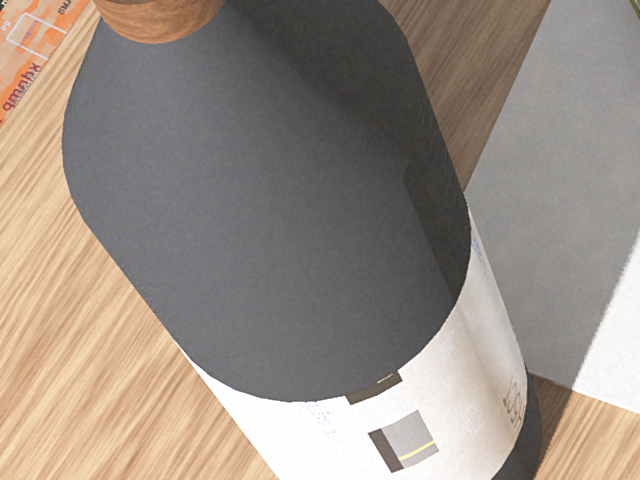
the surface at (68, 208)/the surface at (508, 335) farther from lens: The surface at (68, 208).
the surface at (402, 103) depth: 48.3 cm.
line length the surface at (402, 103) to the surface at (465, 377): 12.4 cm.
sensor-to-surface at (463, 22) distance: 76.8 cm.
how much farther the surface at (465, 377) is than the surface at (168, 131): 12.8 cm.
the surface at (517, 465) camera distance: 66.6 cm.
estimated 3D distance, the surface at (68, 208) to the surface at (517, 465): 20.6 cm.
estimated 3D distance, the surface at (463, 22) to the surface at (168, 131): 32.9 cm.
